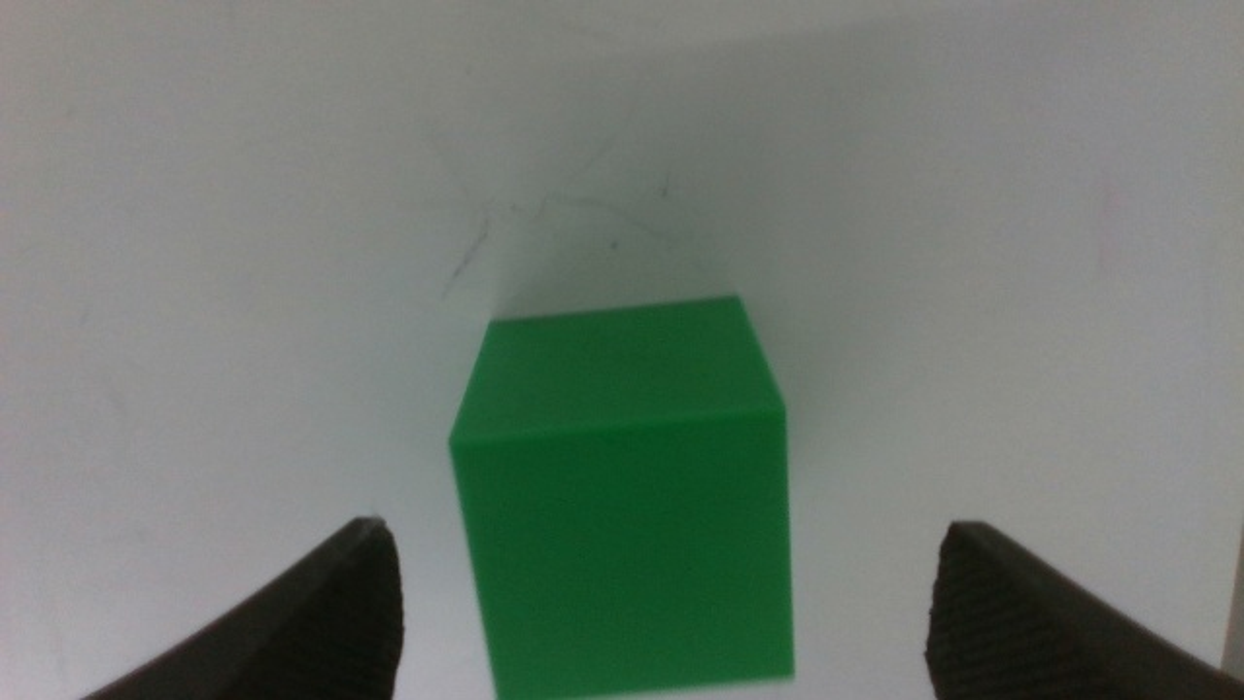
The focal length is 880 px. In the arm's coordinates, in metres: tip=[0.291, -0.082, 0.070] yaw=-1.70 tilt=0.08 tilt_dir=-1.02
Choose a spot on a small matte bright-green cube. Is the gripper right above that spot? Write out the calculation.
Small matte bright-green cube: at (622, 494)
Spot straight below the gripper: (656, 552)
Offset right in the picture ≈ -0.004 m
Offset up in the picture ≈ 0.011 m
Picture right, in the arm's axes = (cos(yaw), sin(yaw)) = (cos(-1.70), sin(-1.70)) = (-0.129, -0.992)
Picture up, in the arm's axes = (-sin(yaw), cos(yaw)) = (0.992, -0.129)
Move = offset right × picture right + offset up × picture up = -0.004 × (-0.129, -0.992) + 0.011 × (0.992, -0.129) = (0.011, 0.003) m
New position = tip + move = (0.291, -0.082) + (0.011, 0.003) = (0.302, -0.079) m
Distance to move = √(0.011² + 0.003²) = 0.011 m
Lined up (within 0.02 m)? 0.011 < 0.02, so yes
